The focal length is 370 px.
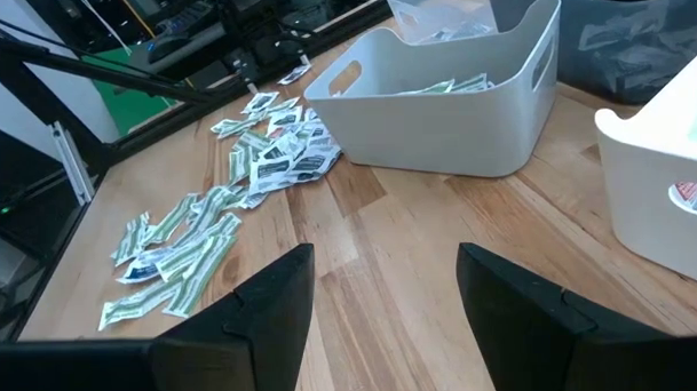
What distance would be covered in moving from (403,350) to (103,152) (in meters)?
0.701

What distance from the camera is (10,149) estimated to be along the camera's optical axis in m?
2.369

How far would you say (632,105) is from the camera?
281 millimetres

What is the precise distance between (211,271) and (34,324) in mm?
230

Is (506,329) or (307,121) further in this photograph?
(307,121)

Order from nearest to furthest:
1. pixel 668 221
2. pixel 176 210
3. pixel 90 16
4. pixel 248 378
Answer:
pixel 248 378 < pixel 668 221 < pixel 176 210 < pixel 90 16

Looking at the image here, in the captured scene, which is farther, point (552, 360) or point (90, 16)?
point (90, 16)

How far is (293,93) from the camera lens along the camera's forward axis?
0.591 m

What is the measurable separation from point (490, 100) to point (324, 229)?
0.169 metres

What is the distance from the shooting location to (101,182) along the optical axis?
657 mm

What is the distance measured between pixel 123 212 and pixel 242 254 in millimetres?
285

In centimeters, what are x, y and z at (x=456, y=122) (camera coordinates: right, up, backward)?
(7.5, 5.1, -25.5)

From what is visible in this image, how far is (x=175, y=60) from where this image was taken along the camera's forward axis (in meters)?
0.970

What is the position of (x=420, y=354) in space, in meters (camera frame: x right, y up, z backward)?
(0.041, -0.090, -0.207)

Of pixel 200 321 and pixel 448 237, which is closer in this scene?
pixel 200 321

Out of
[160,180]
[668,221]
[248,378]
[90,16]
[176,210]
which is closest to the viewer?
[248,378]

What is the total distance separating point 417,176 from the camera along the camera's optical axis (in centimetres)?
32.3

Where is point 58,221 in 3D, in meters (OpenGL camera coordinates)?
(-0.463, -0.041, -0.593)

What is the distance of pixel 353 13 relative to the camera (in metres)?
0.717

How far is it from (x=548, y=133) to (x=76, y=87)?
344.0cm

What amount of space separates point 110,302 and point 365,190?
0.277 m

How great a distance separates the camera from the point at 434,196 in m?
0.297

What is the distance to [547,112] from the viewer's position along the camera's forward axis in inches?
12.02
